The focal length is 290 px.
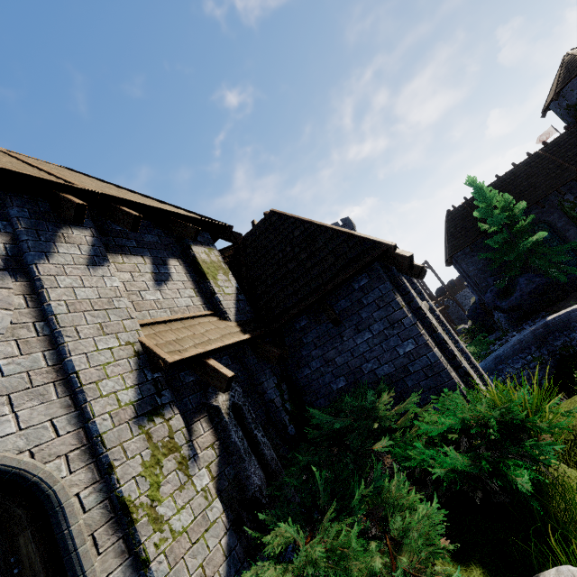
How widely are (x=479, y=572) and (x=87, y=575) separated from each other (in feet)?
11.2

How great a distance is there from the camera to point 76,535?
2.47 m

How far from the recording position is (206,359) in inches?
173

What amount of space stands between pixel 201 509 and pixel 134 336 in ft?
7.58

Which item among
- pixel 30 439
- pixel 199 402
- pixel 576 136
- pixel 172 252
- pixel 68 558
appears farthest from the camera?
pixel 576 136

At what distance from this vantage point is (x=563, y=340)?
13406 mm

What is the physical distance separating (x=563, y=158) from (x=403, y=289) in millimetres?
24297

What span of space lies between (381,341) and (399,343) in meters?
0.33

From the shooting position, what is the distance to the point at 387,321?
5.56 metres

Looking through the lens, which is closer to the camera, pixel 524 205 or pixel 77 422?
pixel 77 422

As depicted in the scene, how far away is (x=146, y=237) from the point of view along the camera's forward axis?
225 inches

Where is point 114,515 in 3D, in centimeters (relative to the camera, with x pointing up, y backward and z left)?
(-223, -284, 172)

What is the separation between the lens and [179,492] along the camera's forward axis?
3.30m

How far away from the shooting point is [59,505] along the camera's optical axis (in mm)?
2514

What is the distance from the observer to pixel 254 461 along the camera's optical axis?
4.41m

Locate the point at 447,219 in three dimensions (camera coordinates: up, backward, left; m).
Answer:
(5.85, -24.47, -13.50)

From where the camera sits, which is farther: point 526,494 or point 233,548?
point 233,548

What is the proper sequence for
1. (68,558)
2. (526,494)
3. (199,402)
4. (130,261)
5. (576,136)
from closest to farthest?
(68,558) → (526,494) → (199,402) → (130,261) → (576,136)

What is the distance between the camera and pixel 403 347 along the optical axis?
5438 millimetres

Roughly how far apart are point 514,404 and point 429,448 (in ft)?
3.72

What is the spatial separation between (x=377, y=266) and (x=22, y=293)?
5.51m

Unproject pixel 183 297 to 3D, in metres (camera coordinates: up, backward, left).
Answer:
(-0.18, -5.52, 2.01)
